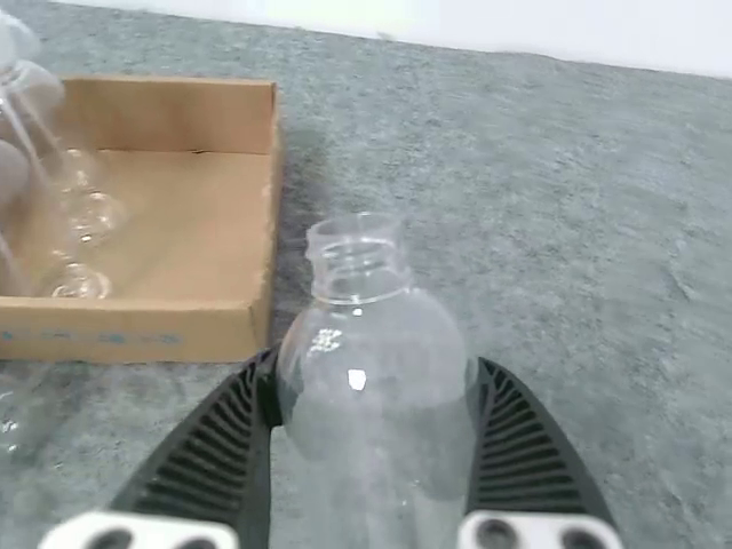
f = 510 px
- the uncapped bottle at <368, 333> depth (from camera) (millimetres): 112
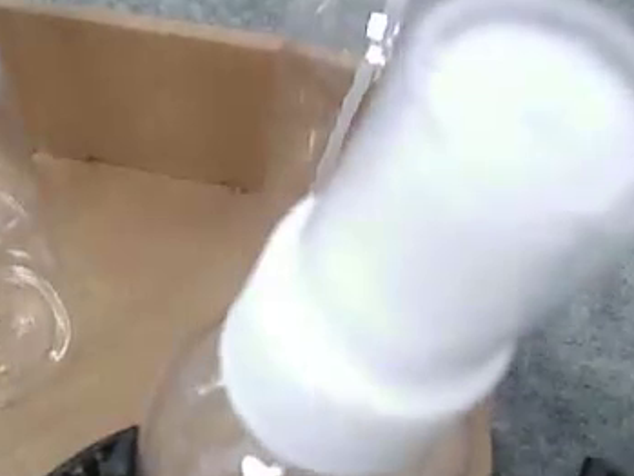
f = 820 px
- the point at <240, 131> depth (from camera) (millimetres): 261
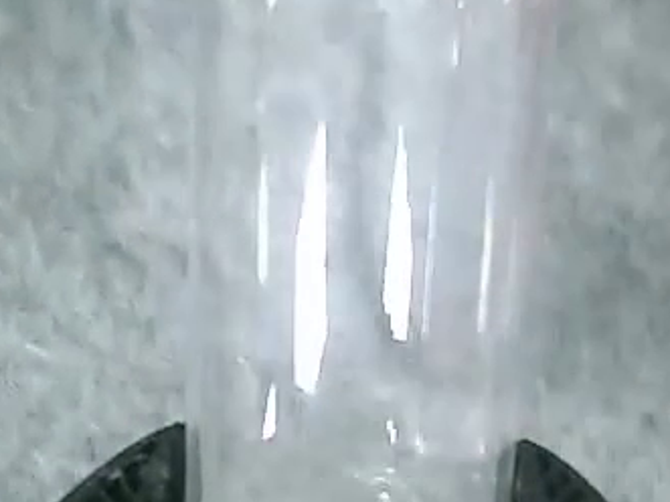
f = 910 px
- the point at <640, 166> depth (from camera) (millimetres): 177
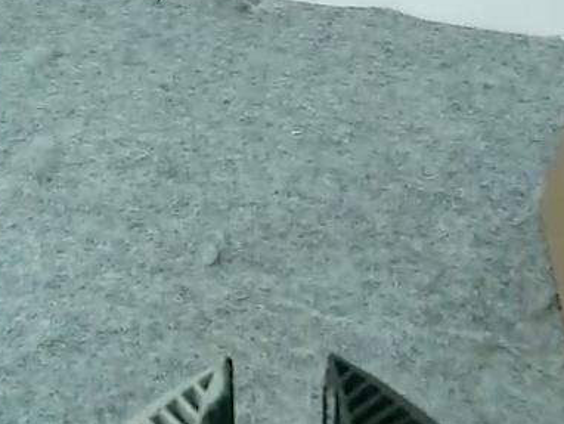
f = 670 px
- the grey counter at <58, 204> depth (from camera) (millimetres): 349
